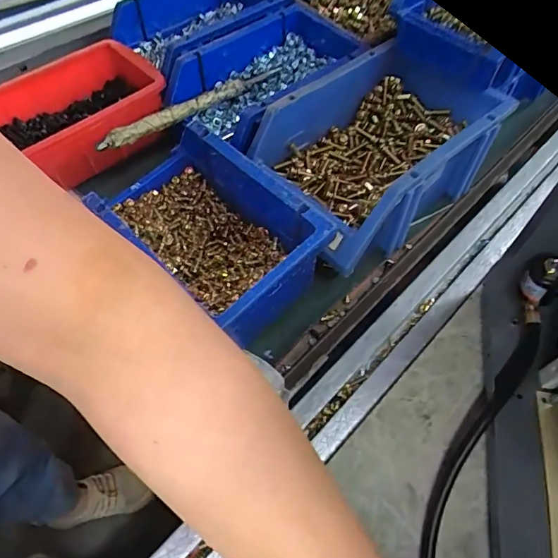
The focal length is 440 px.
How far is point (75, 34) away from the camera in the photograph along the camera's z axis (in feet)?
1.503

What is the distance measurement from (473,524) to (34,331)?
273 mm

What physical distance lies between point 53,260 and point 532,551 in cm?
30.4

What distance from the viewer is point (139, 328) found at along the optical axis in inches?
6.77

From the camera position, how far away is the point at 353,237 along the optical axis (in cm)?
28.8

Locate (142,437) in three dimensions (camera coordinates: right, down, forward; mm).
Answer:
(-53, 62, 173)

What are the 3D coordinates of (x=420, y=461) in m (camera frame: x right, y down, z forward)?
(0.093, 0.120, 0.293)

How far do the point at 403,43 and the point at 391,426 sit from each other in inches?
11.74

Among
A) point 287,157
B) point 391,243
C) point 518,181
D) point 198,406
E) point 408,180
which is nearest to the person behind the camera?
point 198,406

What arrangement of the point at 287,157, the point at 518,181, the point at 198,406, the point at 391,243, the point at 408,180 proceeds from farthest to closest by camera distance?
the point at 518,181
the point at 287,157
the point at 391,243
the point at 408,180
the point at 198,406

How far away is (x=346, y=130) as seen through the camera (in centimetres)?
37.4

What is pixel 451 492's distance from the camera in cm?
28.4

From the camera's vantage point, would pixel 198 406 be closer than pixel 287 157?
Yes

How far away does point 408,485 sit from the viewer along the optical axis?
0.285 metres

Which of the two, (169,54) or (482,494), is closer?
(482,494)

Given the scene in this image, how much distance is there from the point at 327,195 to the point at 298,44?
6.80 inches

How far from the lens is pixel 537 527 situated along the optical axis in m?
0.270

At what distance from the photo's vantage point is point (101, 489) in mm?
882

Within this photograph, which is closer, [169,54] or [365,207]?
[365,207]

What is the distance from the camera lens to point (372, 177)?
355mm

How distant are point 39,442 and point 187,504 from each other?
0.729 m

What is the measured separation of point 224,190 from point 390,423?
0.208 meters

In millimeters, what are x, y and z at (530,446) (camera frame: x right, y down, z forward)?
(168, 112, 295)
